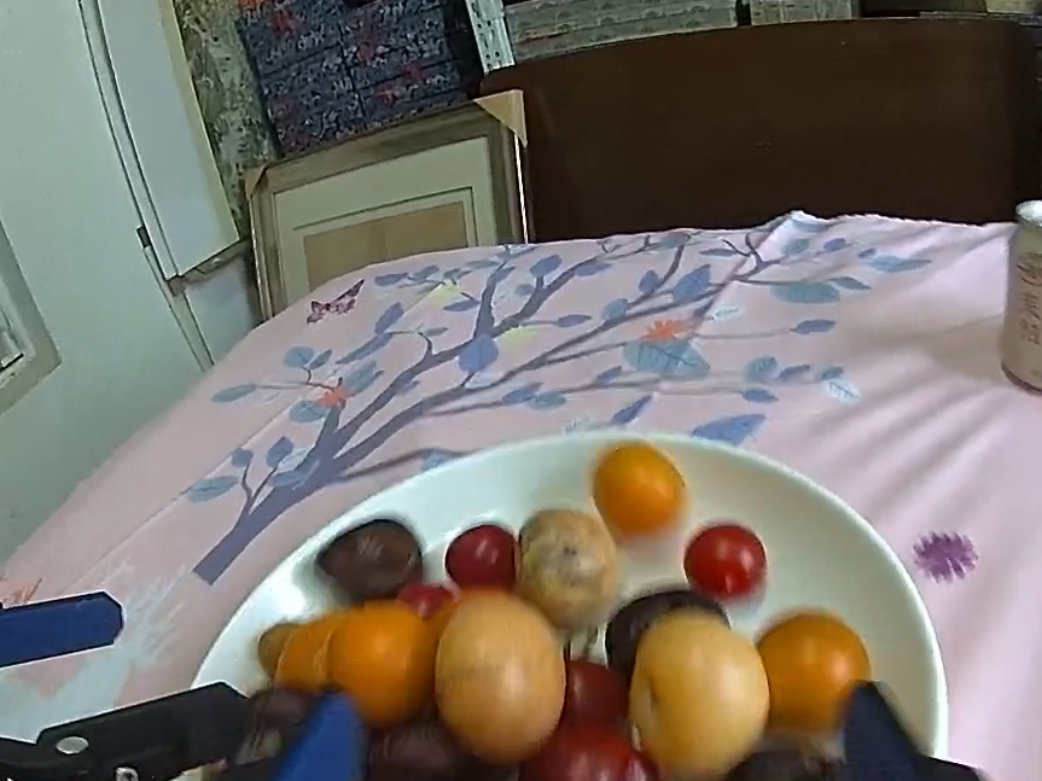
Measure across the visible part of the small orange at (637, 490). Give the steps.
Actual size ≈ 4.0 cm
Opposite edges: (609, 448), (664, 530)
Apparent size = √((664 - 609)² + (530 - 448)²) = 99 px
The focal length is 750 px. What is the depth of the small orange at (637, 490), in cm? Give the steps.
Depth = focal length × actual size / apparent size = 750 × 4.0 / 99 = 30.3 cm
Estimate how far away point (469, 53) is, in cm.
118.4
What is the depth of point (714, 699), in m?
0.184
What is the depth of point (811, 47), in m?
0.927
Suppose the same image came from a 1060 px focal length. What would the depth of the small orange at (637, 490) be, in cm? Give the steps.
Depth = focal length × actual size / apparent size = 1060 × 4.0 / 99 = 42.8 cm
